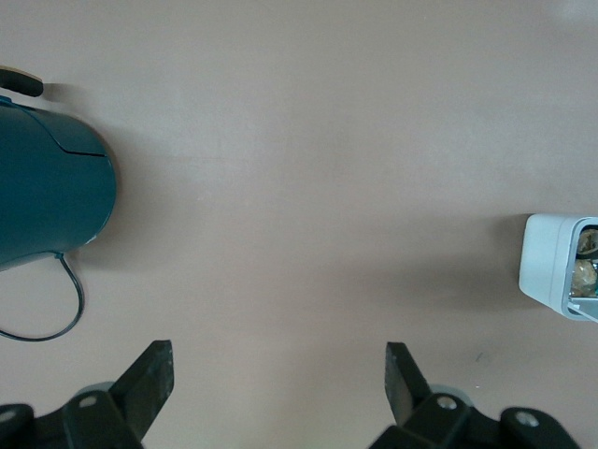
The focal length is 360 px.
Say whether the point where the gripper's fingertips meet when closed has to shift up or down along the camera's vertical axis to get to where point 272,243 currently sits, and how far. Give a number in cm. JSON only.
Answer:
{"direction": "up", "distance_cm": 3.6}

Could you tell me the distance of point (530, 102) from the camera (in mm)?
594

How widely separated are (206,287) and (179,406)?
0.231 m

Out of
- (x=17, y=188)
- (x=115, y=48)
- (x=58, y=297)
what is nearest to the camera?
(x=17, y=188)

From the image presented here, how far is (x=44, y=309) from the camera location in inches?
24.78

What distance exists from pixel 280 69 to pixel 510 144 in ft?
1.318

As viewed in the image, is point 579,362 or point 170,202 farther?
point 579,362

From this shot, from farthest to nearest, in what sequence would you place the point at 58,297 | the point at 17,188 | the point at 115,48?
the point at 58,297 → the point at 115,48 → the point at 17,188

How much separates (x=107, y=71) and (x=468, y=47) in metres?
0.587

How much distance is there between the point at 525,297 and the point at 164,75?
72.3 cm

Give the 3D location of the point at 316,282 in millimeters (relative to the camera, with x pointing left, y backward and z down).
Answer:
(-25, -629, 93)

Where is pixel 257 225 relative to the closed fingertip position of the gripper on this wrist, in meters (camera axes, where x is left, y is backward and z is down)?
(0.065, -0.452, -0.067)

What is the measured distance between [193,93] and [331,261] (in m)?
0.360

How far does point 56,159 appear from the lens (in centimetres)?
47.3

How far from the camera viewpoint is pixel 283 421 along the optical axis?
661 millimetres

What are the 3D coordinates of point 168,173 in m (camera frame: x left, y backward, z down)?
(0.223, -0.605, -0.092)

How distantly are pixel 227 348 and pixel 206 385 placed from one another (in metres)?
0.082

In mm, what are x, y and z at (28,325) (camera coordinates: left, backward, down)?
(482, -633, 170)

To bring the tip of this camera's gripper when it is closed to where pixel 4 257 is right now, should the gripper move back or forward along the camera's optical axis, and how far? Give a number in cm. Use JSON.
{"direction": "forward", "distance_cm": 24.9}

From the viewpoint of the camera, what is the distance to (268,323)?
637 millimetres

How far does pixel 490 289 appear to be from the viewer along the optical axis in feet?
2.074

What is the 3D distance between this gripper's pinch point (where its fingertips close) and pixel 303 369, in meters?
0.520

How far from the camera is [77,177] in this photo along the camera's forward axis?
0.509 m

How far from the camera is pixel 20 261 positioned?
463mm

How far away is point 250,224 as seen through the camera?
0.616 meters

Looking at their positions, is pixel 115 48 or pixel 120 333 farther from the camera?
pixel 120 333

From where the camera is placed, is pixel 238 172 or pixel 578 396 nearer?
pixel 238 172
